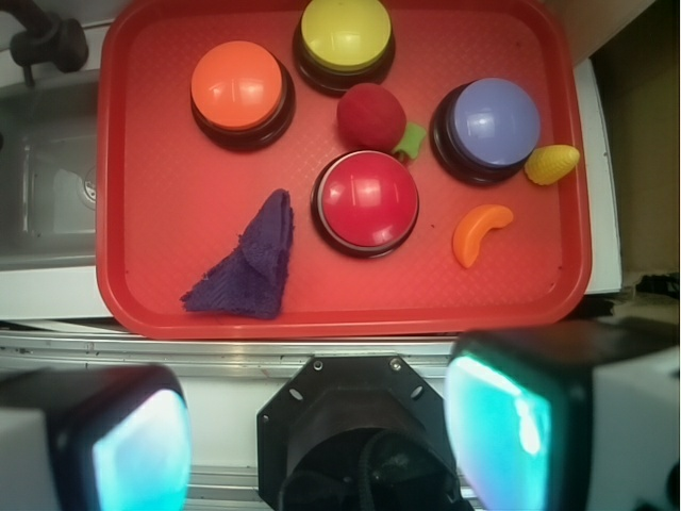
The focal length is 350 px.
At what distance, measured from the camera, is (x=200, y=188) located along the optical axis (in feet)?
0.956

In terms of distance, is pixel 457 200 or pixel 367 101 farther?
pixel 457 200

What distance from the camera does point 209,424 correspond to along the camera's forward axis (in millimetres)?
282

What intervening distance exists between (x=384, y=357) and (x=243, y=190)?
177mm

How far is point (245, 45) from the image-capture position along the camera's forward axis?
26.3 centimetres

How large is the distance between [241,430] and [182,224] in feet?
0.581

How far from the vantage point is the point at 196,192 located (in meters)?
0.291

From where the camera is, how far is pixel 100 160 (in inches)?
10.95

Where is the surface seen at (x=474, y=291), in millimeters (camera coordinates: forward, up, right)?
(293, -26, 127)

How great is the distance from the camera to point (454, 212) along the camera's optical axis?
0.966 ft

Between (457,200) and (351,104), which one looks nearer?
(351,104)

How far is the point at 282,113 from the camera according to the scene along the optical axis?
0.277 m

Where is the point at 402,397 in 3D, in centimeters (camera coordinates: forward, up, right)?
(26.3, -10.4, 6.0)

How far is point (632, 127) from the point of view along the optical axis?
28.4cm

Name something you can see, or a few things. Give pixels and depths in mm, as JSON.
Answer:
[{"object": "red tray", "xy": [150, 213], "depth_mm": 290}, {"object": "small glossy orange crescent toy", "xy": [481, 233], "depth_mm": 282}, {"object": "orange button", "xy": [239, 87], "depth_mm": 260}]

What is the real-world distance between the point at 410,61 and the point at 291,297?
22.9 cm

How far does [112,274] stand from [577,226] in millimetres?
389
